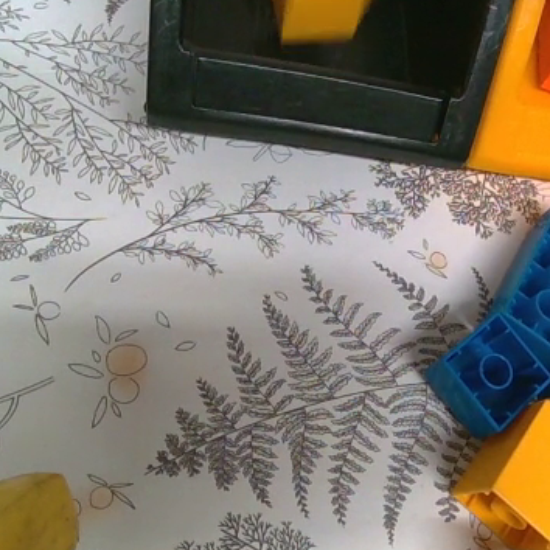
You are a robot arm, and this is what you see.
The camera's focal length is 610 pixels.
If the image were displayed upside down on a monitor, which of the yellow-orange lego @ (535, 477) or the blue lego @ (490, 376) would a viewer see further up the screen?
The yellow-orange lego
Would the NumPy slice img[:, :img.shape[1] // 2] include the blue lego @ (490, 376)?
No
